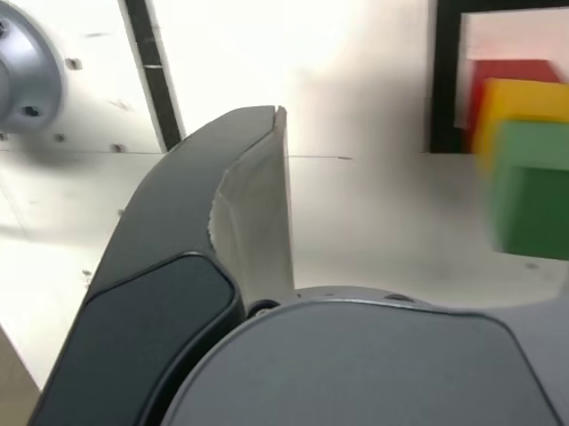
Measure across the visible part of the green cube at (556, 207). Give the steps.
Actual size ≈ 5.3 cm
Edge pixels: (551, 257), (566, 123)
Size in the image = √((566 − 551)² + (257 − 123)²) = 135 px
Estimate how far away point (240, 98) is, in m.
0.301
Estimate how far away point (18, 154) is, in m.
0.376
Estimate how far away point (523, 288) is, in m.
0.327
